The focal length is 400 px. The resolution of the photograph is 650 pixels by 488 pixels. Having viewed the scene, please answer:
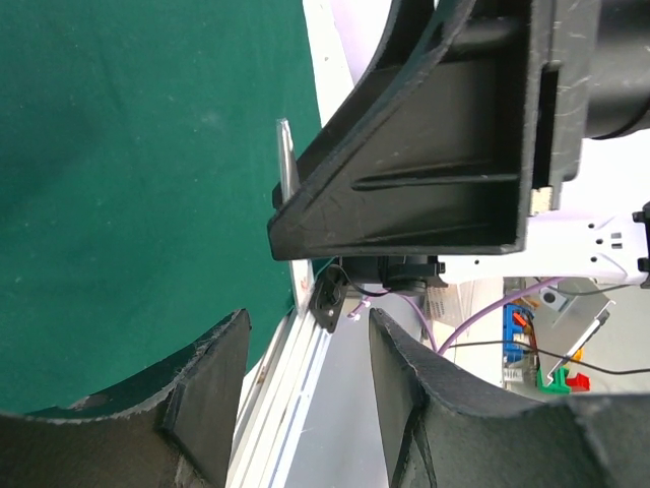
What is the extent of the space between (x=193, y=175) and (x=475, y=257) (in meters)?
0.303

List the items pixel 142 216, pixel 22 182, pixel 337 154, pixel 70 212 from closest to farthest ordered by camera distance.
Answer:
pixel 337 154 < pixel 22 182 < pixel 70 212 < pixel 142 216

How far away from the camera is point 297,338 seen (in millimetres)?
458

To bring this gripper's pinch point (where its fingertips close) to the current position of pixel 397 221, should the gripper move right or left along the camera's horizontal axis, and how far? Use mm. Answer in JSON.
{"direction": "right", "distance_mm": 30}

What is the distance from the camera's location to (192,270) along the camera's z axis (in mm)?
306

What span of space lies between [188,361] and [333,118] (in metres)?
0.118

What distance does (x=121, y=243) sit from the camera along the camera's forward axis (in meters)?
0.250

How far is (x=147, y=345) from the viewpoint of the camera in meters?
0.267

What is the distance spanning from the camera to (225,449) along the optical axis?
10.7cm

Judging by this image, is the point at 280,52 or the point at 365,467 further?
the point at 365,467

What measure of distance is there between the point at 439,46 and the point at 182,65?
0.835 feet

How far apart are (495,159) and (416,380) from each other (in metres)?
0.075

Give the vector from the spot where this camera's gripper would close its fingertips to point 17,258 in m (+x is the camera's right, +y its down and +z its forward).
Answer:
(-0.150, -0.019, 0.048)

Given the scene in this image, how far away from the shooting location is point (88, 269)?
0.230 m

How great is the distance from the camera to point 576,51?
0.106 meters

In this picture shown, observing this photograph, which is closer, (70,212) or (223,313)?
(70,212)

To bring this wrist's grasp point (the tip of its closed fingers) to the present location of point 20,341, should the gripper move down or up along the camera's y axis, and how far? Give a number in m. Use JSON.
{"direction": "down", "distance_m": 0.023}

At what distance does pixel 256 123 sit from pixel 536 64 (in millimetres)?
319

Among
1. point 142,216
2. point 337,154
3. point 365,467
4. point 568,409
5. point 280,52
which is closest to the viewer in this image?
point 568,409

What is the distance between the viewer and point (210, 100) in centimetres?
32.5

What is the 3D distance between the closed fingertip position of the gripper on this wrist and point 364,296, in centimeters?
49.0

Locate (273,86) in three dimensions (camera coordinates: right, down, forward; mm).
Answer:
(-61, -167, 412)

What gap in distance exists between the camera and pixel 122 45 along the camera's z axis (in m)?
0.251

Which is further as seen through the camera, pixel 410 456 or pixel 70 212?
pixel 70 212

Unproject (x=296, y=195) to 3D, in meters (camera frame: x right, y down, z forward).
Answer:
(-0.012, -0.017, 0.129)

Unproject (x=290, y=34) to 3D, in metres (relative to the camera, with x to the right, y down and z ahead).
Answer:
(-0.046, -0.240, 0.444)

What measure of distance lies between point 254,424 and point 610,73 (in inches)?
14.93
